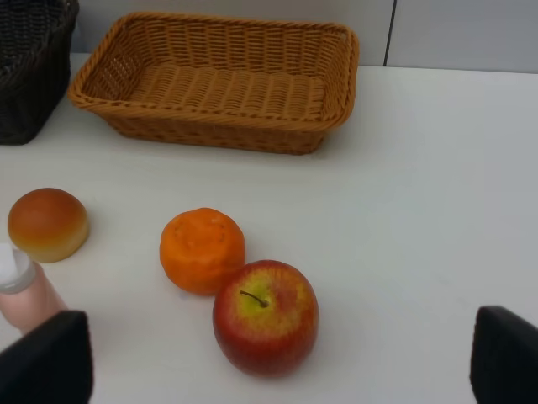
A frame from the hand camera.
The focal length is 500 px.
The apple at x=266, y=316 lies at roughly 344 millimeters from the camera.
To line the gripper up with the apple at x=266, y=316, it needs to move 6 millimeters left.
